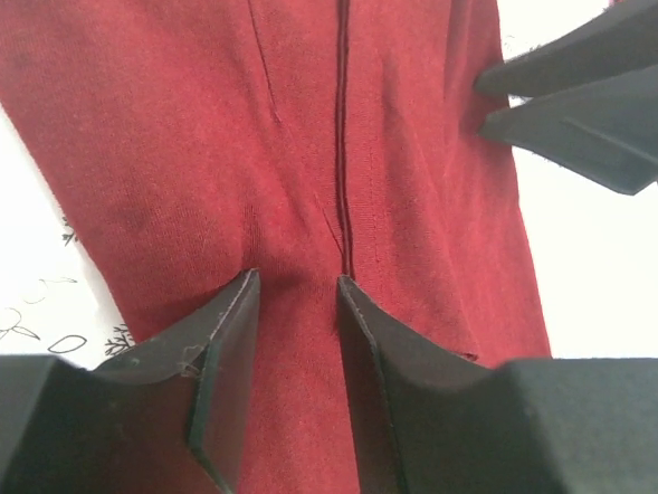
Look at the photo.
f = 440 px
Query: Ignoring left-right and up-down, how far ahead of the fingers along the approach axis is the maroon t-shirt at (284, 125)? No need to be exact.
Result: 2 inches
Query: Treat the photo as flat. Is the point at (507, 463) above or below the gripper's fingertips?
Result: below
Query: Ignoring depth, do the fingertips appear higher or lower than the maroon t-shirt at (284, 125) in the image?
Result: lower
